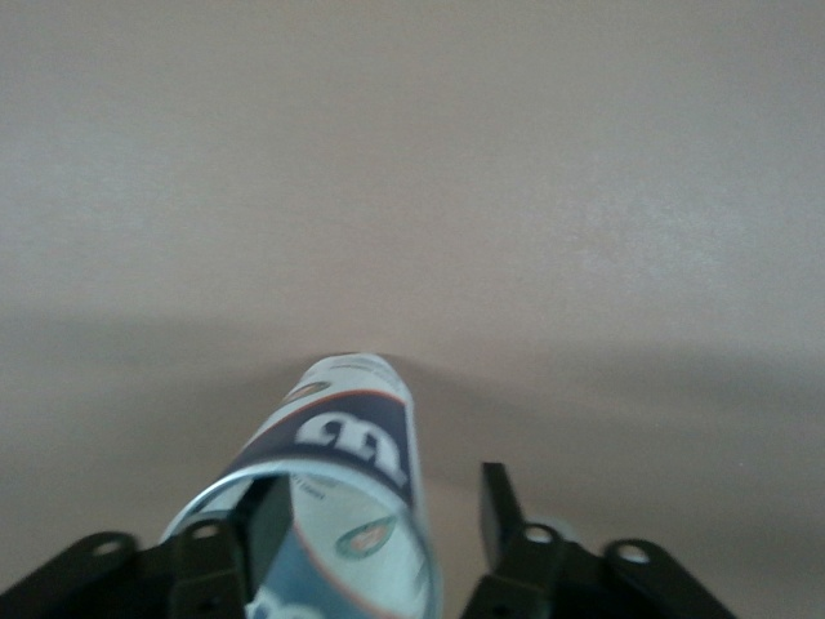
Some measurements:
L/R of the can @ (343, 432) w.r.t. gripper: left
